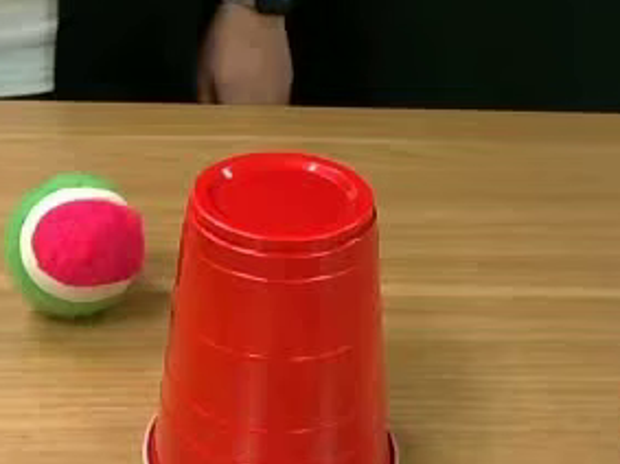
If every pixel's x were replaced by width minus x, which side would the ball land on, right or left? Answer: right
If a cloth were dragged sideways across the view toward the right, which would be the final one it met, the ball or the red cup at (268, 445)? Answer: the red cup
